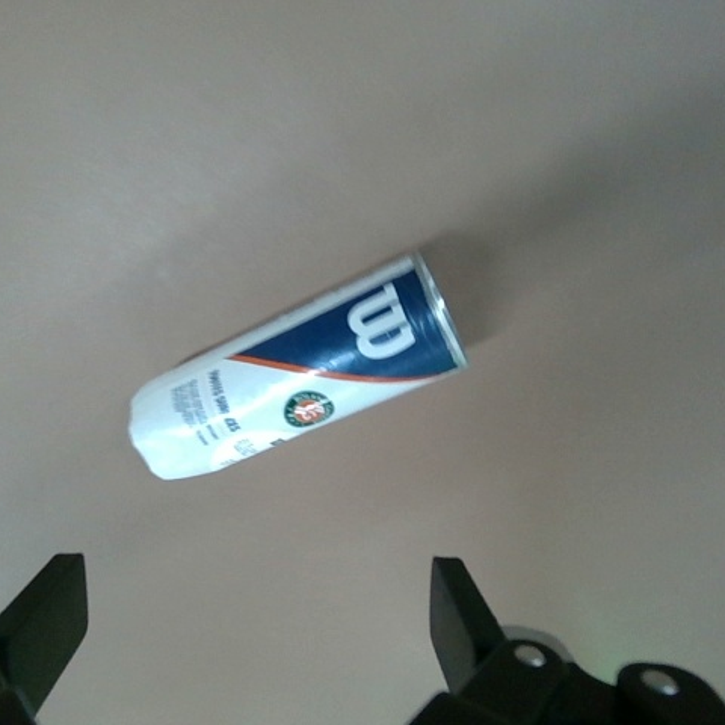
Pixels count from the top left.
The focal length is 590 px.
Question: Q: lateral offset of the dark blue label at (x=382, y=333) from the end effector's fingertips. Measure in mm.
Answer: right 58 mm

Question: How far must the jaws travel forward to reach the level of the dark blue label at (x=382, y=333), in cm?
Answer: 16.2 cm

